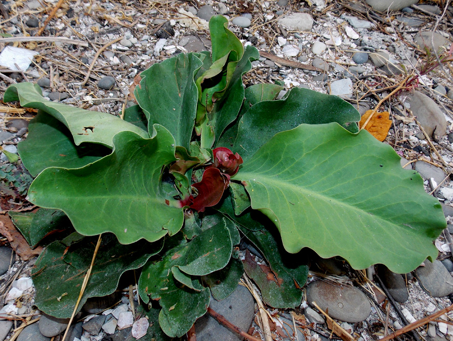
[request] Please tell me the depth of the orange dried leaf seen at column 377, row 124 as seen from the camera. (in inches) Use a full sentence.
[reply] The z-distance from the camera to the orange dried leaf seen at column 377, row 124 is 20.4 in.
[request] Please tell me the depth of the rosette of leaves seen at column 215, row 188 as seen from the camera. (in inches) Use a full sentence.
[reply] The z-distance from the camera to the rosette of leaves seen at column 215, row 188 is 14.7 in.
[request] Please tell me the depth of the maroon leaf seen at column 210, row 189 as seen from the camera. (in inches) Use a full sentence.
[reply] The z-distance from the camera to the maroon leaf seen at column 210, row 189 is 15.0 in.
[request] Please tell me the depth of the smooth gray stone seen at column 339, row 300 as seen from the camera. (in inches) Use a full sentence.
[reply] The z-distance from the camera to the smooth gray stone seen at column 339, row 300 is 16.3 in.
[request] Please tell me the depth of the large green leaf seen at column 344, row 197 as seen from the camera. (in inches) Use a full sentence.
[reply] The z-distance from the camera to the large green leaf seen at column 344, row 197 is 14.5 in.
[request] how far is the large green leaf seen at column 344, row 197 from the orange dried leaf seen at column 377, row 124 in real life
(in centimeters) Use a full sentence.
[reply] The orange dried leaf seen at column 377, row 124 and the large green leaf seen at column 344, row 197 sit about 19.4 cm from each other.
